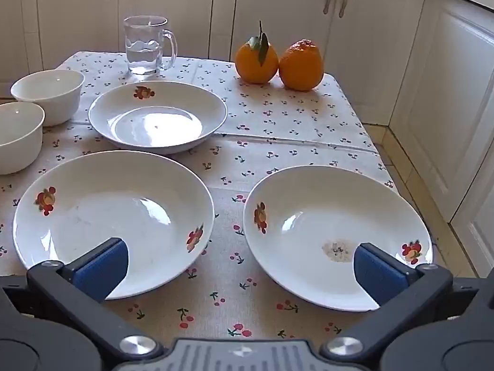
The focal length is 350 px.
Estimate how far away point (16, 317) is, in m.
0.056
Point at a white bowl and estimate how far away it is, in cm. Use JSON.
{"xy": [6, 133], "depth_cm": 37.3}
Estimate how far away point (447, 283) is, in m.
0.074
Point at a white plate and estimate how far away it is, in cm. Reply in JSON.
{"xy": [307, 218], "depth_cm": 34.6}
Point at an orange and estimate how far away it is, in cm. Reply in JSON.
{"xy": [302, 71], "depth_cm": 59.5}
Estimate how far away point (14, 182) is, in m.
0.338
